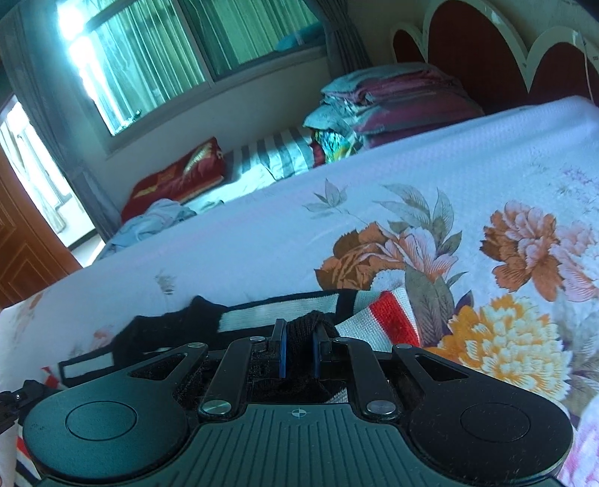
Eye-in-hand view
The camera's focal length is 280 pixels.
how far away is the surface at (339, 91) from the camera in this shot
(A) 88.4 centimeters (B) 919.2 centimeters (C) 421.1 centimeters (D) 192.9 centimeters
(A) 88.4 centimeters
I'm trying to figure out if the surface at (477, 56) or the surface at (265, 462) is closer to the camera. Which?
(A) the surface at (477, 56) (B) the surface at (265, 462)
(B) the surface at (265, 462)
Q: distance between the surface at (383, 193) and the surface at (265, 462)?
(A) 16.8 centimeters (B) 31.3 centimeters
(B) 31.3 centimeters
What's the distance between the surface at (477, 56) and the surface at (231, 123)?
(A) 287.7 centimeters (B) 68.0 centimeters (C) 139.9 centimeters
(C) 139.9 centimeters
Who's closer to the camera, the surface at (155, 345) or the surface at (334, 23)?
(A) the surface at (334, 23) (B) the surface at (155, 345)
(B) the surface at (155, 345)
